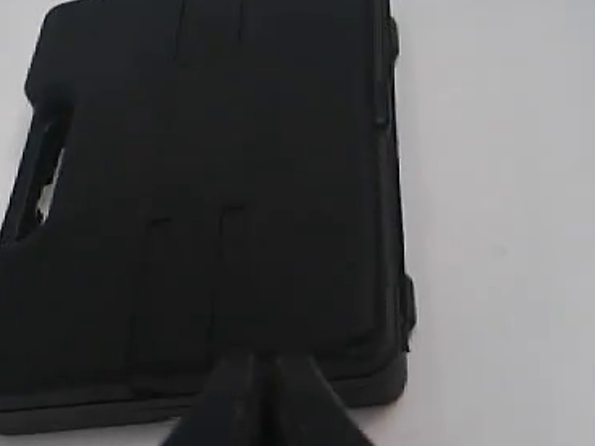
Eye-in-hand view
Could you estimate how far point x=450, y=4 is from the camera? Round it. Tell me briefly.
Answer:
Depth: 19 inches.
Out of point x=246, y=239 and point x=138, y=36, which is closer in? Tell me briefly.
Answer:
Looks like point x=246, y=239.
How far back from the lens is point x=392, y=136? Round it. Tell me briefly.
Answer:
Close to 16 inches.
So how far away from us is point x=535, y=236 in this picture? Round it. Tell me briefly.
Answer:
About 15 inches from the camera.
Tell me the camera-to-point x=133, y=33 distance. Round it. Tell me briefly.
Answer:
Roughly 19 inches from the viewpoint.
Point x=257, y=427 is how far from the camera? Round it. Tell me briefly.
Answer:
About 4 inches from the camera.
